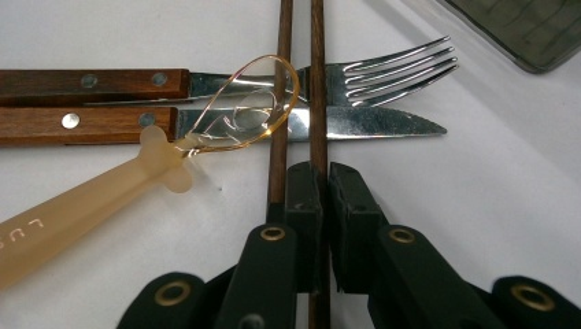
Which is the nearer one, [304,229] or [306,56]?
[304,229]

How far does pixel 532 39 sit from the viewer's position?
0.447 feet

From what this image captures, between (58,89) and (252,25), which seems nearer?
(58,89)

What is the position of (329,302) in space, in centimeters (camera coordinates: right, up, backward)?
(1.1, -3.8, -8.1)

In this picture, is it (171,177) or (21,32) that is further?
(21,32)

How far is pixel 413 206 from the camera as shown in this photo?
0.114 meters

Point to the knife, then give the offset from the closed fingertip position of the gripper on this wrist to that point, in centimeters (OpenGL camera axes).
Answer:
[370, 124], offset (2.4, 2.3, -0.9)

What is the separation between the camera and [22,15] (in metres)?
0.134

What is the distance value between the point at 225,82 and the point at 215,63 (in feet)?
0.082

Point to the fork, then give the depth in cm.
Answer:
(389, 66), 12.8 cm

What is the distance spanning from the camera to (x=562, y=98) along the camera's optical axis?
13.4 cm

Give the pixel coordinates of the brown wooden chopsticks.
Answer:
(315, 82)

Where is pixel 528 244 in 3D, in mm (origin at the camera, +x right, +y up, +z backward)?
(90, -30, -112)

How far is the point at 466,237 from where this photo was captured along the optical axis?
11.1 centimetres

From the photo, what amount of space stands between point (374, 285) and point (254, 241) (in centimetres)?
3.2

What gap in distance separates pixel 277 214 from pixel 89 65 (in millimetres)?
109

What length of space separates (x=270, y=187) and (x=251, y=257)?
49 millimetres

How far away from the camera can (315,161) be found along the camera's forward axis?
0.327 ft

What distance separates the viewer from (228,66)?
0.422 feet

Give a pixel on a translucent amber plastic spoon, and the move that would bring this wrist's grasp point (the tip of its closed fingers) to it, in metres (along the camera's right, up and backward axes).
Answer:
(88, 199), offset (-0.072, -0.004, 0.019)

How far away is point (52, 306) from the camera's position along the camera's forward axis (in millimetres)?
98
